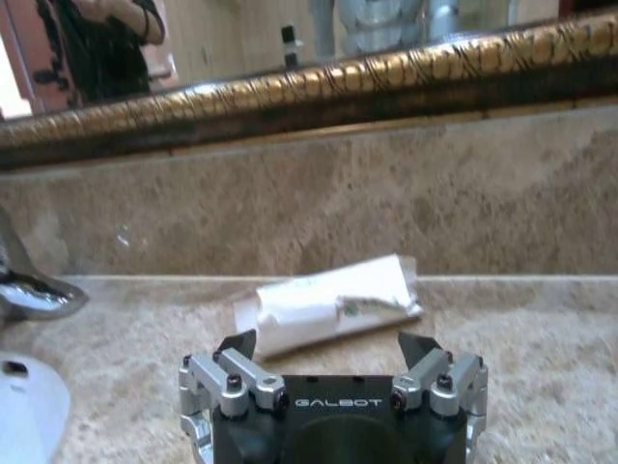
What margin of depth does point x=287, y=175 have over the white wrapper @ x=328, y=304?
=> 3.5 inches
Identify whichever of point x=6, y=246 and point x=101, y=272 lies farther from the camera.
=> Point x=101, y=272
In terms of distance to the camera, which is greater: point x=228, y=27 or point x=143, y=239?
=> Point x=228, y=27
Estimate how far from the lens point x=538, y=398 is.
=> 8.4 inches
From where this photo was taken, how far away is point x=393, y=207?
=> 13.2 inches
